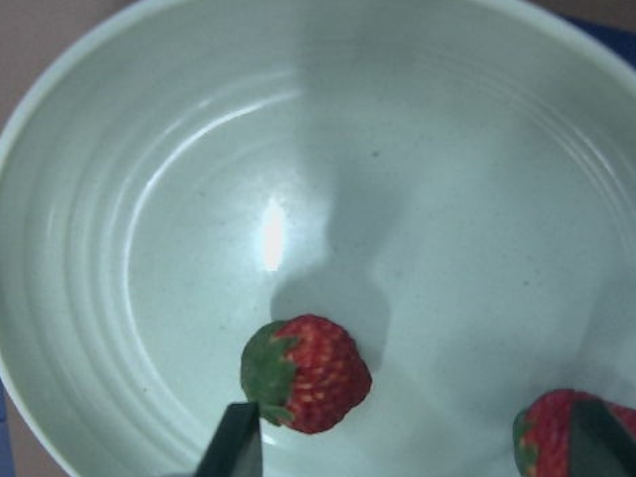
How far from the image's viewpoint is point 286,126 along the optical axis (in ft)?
0.501

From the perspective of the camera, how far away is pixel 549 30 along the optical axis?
0.117m

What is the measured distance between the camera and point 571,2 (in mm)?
134

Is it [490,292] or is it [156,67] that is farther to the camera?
[490,292]

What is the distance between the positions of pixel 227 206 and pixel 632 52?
10.3 centimetres

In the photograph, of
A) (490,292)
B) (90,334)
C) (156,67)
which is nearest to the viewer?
(156,67)

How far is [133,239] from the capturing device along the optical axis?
176 mm

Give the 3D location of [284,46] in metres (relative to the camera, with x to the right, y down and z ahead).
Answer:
(-0.007, -0.041, 0.138)

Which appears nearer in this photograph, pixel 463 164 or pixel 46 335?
pixel 463 164

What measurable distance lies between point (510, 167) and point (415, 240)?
0.031m

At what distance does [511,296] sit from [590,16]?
2.77 inches

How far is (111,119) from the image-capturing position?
151 millimetres

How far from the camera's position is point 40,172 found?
15.7 centimetres

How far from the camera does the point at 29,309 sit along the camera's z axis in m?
0.180

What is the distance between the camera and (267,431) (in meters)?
0.205

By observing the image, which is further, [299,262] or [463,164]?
[299,262]

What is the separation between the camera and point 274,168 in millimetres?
160

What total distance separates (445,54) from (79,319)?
0.410 ft

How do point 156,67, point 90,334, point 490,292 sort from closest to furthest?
point 156,67 → point 490,292 → point 90,334

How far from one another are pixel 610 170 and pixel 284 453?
135 millimetres

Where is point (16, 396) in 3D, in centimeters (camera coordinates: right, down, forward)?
(-8.6, 4.5, 18.6)

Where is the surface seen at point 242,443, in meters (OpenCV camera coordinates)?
(-0.016, 0.043, 0.132)

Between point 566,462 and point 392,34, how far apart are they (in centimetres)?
11.1
